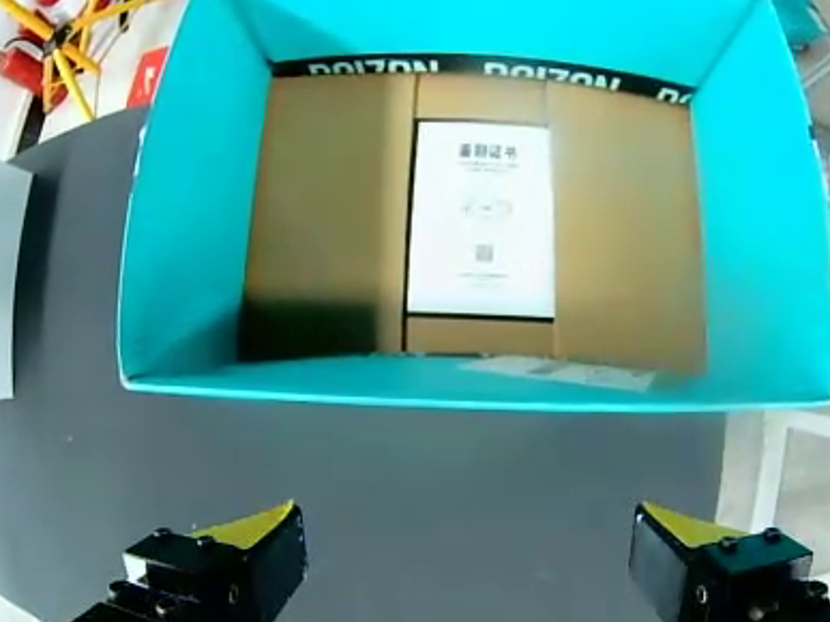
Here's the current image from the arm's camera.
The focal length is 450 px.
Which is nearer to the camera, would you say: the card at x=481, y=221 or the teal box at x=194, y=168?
Depth-wise, of the card at x=481, y=221 and the teal box at x=194, y=168, the nearer is the teal box.
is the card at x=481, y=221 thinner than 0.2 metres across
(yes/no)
yes
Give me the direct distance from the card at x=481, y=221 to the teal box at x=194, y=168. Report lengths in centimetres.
The teal box at x=194, y=168 lies at a distance from the card at x=481, y=221 of about 22.0 centimetres.
